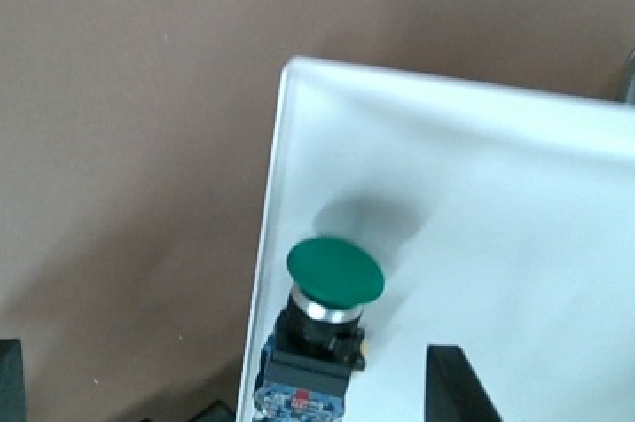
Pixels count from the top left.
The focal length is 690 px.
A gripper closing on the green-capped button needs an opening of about 4 centimetres.
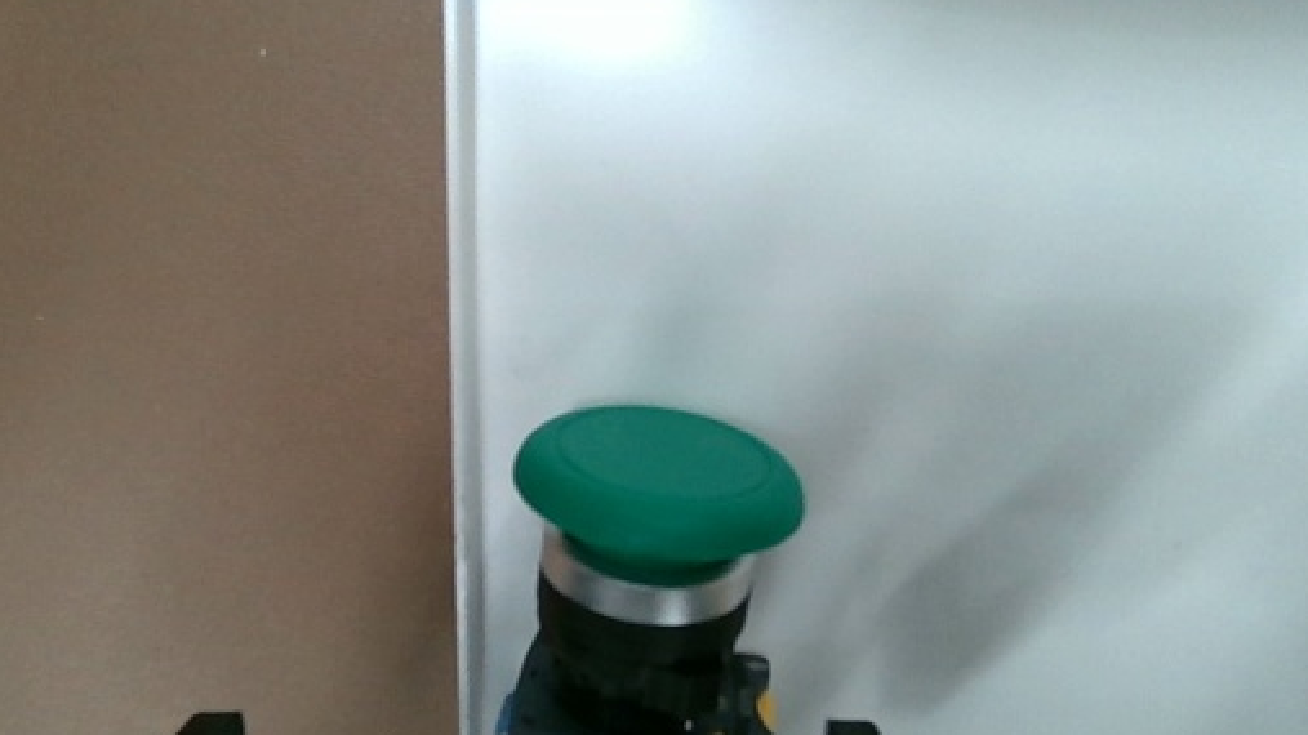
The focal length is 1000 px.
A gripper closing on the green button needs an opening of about 5 centimetres.
